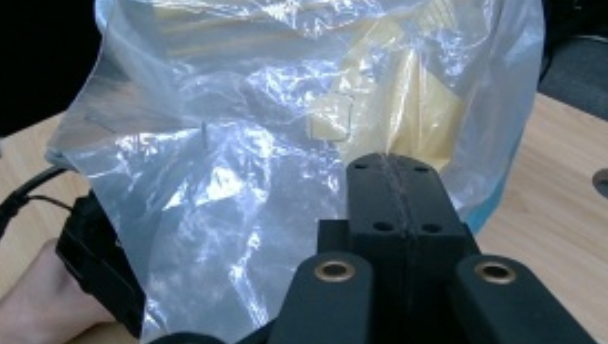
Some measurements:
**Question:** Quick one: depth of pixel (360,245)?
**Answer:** 0.08m or so.

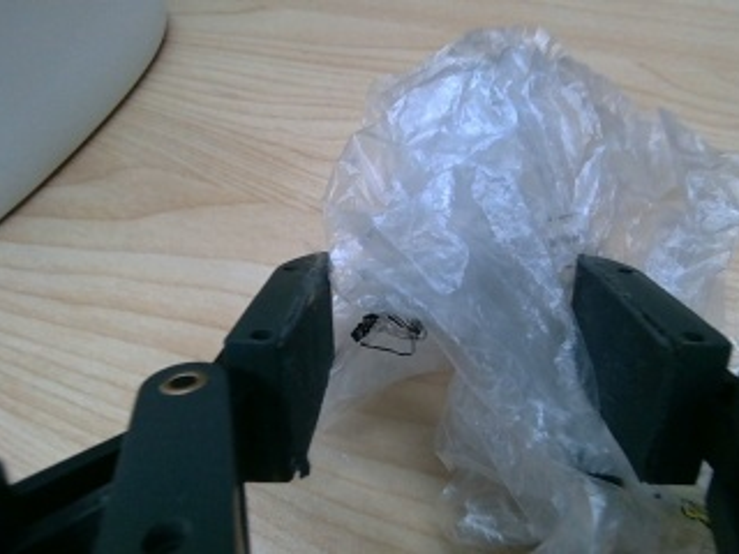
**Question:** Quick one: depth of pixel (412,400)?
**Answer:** 0.12m or so.

